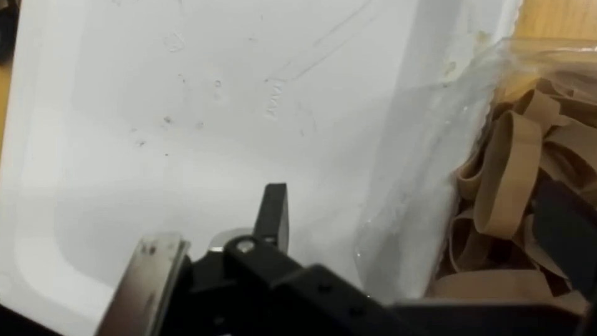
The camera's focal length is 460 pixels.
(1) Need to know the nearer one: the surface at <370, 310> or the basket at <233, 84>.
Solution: the surface at <370, 310>
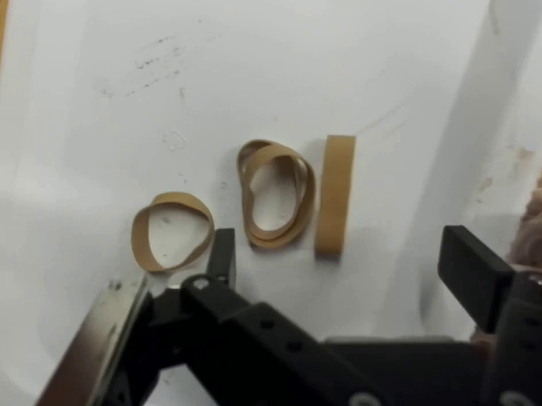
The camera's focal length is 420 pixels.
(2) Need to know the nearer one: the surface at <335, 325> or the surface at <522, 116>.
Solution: the surface at <522, 116>
